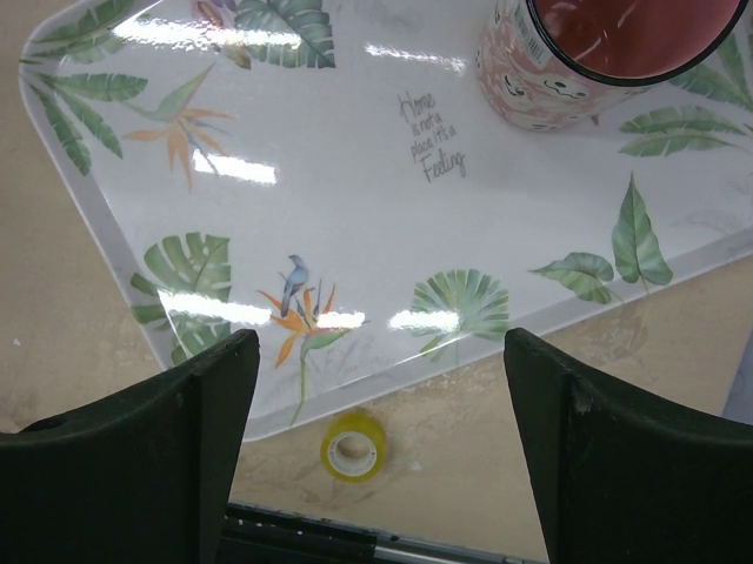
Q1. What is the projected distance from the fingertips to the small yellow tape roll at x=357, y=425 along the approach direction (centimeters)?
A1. About 5.0 cm, forward only.

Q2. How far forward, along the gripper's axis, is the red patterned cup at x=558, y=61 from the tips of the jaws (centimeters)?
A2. Roughly 9.9 cm.

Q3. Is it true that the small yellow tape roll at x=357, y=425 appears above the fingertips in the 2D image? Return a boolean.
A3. False.

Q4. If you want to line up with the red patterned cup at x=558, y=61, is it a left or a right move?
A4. Right, that's it.

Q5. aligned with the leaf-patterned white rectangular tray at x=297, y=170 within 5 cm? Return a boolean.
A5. false

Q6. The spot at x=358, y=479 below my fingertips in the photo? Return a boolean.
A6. True.

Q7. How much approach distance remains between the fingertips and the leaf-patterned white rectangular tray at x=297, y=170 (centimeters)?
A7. Approx. 17.1 cm.

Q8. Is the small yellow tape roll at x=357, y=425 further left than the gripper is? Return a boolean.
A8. true

